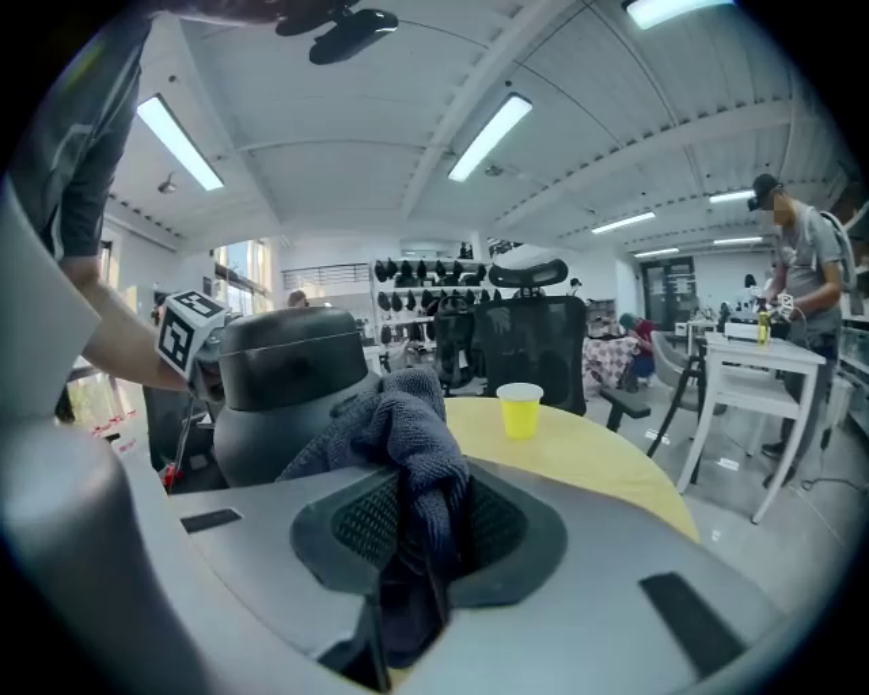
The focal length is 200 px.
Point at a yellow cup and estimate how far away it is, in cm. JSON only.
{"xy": [519, 407], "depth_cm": 29.6}
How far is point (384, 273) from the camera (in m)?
2.499
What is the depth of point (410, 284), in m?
2.734
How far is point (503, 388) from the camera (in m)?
0.341
